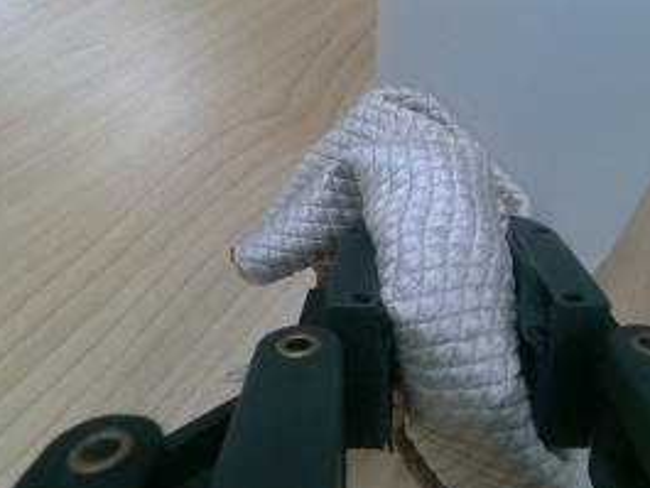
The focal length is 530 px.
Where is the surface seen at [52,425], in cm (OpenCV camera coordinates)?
(-7.6, 5.1, 16.2)

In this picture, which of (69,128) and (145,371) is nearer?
(145,371)

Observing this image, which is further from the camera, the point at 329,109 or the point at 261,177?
the point at 329,109

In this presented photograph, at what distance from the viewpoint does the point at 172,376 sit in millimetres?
169

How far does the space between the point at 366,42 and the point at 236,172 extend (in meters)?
0.106

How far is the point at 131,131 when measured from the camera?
0.234m

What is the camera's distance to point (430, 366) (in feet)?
0.256

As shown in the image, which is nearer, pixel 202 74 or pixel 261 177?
pixel 261 177

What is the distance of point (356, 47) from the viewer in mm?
267

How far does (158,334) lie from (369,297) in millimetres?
117

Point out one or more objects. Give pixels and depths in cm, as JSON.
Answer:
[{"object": "bunched white quilted cloth", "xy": [428, 231], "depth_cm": 8.2}]

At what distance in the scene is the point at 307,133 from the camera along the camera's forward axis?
0.231 meters

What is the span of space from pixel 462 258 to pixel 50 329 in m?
0.149

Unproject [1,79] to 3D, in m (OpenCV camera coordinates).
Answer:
(-0.144, -0.074, 0.256)

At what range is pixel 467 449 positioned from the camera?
8.0 cm

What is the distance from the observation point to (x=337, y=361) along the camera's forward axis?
0.068 meters

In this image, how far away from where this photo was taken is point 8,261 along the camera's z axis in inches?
7.73

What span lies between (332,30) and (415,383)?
0.236 m
